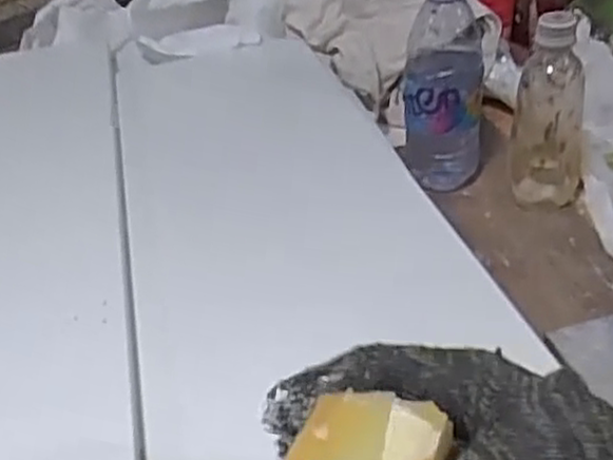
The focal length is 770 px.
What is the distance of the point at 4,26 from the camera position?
3.673ft

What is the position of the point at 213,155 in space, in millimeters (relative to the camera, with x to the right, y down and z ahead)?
(-107, -82, 901)

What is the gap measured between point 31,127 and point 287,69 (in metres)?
0.32

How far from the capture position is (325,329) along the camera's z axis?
0.97m

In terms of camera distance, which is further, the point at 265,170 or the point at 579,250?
the point at 265,170

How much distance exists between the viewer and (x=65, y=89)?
90.2cm

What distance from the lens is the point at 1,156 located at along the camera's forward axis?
94.9 cm

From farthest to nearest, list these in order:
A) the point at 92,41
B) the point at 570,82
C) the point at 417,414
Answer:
1. the point at 92,41
2. the point at 570,82
3. the point at 417,414

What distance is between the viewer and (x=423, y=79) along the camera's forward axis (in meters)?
0.69

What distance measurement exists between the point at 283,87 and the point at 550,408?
616 mm

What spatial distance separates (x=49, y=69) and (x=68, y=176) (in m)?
0.14

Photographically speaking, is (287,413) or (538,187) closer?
(287,413)

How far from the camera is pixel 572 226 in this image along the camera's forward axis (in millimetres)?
685

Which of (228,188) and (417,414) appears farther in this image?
(228,188)

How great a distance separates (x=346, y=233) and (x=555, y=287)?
33.4 cm

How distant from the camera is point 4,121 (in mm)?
924

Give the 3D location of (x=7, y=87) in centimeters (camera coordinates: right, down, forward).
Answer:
(-33.7, -15.7, 89.5)

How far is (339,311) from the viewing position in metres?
0.96

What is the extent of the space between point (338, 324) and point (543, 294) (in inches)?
15.41

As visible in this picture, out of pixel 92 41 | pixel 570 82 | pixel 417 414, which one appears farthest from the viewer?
pixel 92 41

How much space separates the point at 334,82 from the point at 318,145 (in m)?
0.08

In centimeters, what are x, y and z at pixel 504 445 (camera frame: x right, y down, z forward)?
(6.7, 7.3, 25.2)

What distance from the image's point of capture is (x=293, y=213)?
0.92 m
